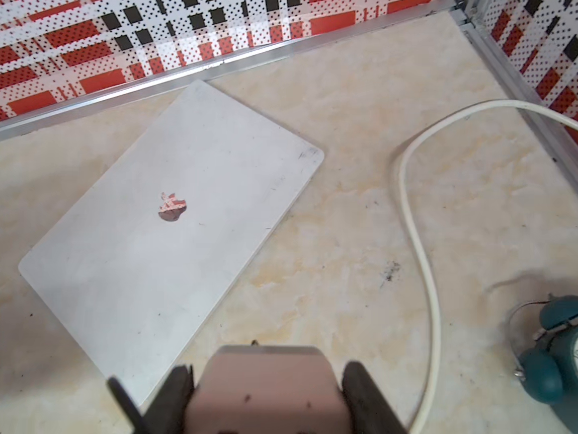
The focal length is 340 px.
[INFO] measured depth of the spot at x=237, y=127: 412 mm
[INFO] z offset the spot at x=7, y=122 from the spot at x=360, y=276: 142 mm
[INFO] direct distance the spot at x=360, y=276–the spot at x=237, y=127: 218 mm
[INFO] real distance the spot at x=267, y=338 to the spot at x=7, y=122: 510 mm
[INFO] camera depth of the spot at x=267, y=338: 328 mm
